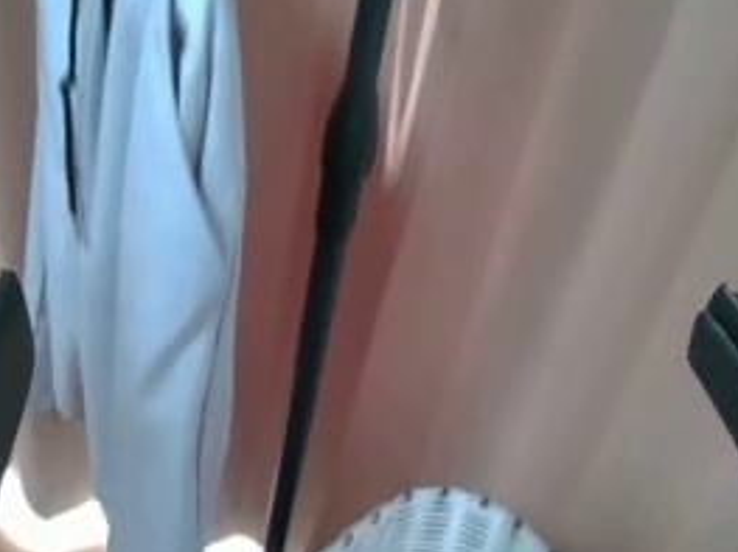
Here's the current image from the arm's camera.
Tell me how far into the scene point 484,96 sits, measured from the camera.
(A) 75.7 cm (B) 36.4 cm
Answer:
A
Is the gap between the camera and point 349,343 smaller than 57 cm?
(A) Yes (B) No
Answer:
B
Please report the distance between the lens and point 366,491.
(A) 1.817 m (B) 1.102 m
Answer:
B
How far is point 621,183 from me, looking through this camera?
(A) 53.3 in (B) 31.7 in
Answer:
B
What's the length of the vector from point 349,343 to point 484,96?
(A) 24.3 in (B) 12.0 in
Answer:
B
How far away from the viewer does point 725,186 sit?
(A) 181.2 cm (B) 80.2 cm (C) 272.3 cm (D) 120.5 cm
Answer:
B
